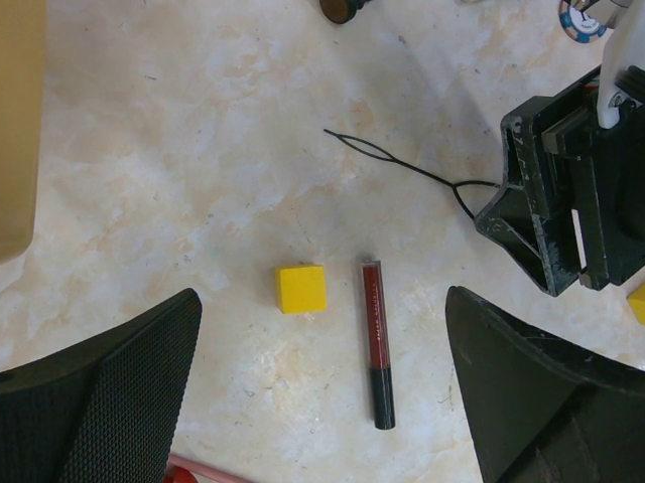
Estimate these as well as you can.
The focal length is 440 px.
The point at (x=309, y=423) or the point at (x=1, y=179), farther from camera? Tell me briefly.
The point at (x=309, y=423), I'd say.

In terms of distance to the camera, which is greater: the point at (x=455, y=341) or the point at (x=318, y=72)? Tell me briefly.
The point at (x=318, y=72), by depth.

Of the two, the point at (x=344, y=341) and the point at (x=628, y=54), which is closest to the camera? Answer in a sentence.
The point at (x=628, y=54) is closer.

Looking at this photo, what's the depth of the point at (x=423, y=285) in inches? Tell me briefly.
About 11.2 inches.

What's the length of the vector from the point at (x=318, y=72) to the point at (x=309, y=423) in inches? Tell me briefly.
~8.5 inches

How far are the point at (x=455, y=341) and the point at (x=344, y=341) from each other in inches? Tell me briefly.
5.5 inches or so.

